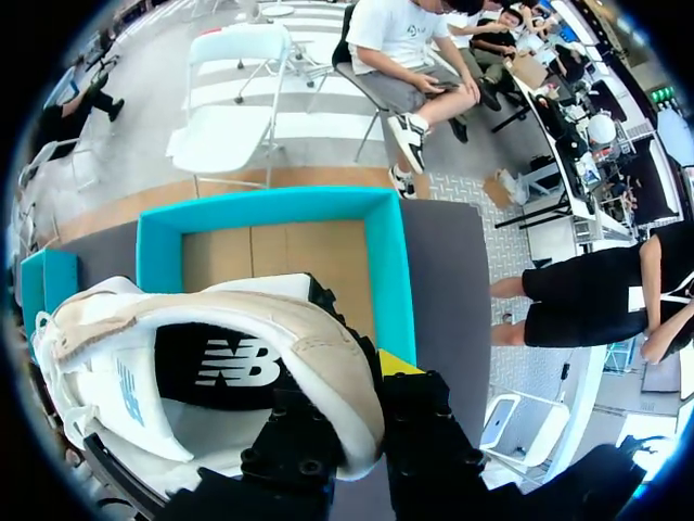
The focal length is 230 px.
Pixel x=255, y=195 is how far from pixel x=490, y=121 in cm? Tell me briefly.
Close to 257.2 cm.

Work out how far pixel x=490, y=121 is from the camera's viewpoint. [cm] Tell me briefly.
176.5 cm from the camera.

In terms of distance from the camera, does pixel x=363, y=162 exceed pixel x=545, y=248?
no

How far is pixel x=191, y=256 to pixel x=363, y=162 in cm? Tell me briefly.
Around 119.3 cm.

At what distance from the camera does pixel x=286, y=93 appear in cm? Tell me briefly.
Somewhere near 118.7 cm.

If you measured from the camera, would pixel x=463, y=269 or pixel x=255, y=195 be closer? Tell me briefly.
pixel x=255, y=195

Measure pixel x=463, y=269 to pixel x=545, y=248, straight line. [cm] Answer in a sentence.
It comes to 172.0 cm.

